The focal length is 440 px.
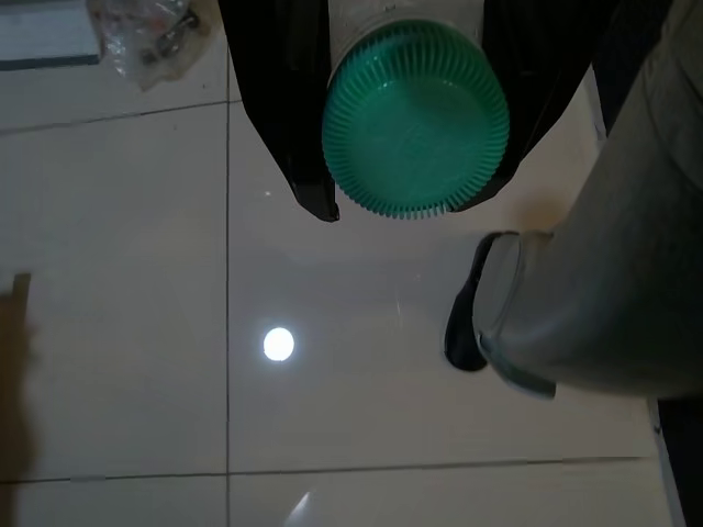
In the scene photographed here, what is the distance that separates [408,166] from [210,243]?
56.2 cm

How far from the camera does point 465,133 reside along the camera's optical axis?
0.229 ft

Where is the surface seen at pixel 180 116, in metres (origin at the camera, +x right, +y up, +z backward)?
(-0.245, 0.221, -0.620)

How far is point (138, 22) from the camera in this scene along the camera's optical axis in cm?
59.2

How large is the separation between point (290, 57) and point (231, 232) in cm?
55.0

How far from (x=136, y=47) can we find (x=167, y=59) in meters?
0.047

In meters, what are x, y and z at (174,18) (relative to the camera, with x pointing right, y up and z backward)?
(-0.243, 0.346, -0.591)

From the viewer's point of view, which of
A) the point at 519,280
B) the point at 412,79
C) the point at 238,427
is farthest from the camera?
the point at 238,427

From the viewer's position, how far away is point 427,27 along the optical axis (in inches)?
2.50

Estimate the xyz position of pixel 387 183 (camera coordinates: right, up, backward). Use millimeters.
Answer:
(6, 15, -76)

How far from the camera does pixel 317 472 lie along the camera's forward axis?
0.530 meters

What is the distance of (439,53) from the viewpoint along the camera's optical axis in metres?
0.063

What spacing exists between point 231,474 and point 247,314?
202mm

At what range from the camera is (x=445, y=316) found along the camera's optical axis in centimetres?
54.9

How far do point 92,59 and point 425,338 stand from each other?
62.0 centimetres

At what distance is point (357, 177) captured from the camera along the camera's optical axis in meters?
0.075

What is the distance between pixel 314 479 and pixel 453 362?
0.723ft

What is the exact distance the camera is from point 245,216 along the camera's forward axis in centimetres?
59.4

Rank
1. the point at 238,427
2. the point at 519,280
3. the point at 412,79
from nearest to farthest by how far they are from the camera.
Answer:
the point at 412,79, the point at 519,280, the point at 238,427

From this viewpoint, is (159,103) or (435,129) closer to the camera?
(435,129)

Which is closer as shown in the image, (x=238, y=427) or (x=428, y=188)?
(x=428, y=188)

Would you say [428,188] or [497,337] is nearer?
[428,188]

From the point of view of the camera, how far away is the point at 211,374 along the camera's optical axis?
56.9 cm
